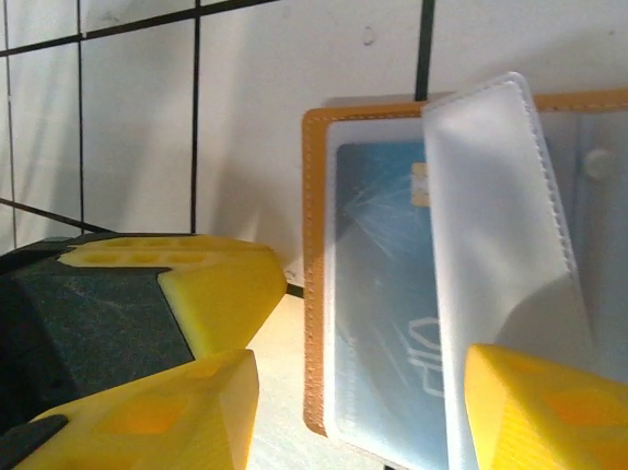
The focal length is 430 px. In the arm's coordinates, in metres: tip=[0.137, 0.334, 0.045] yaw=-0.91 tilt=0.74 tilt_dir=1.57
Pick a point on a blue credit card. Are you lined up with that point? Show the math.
Blue credit card: at (378, 274)
Going straight down, the gripper lands at: (410, 341)
Offset right in the image ≈ -0.010 m
Offset up in the image ≈ 0.017 m
Image right, in the arm's axes = (cos(yaw), sin(yaw)) = (cos(-0.91), sin(-0.91)) = (0.614, -0.790)
Image up, in the arm's axes = (-sin(yaw), cos(yaw)) = (0.790, 0.614)
Move = offset right × image right + offset up × image up = -0.010 × (0.614, -0.790) + 0.017 × (0.790, 0.614) = (0.007, 0.018) m
New position = tip + move = (0.137, 0.334) + (0.007, 0.018) = (0.144, 0.352) m
Length of the move = √(0.007² + 0.018²) = 0.019 m
Lined up (within 0.02 m)? 0.019 < 0.02, so yes
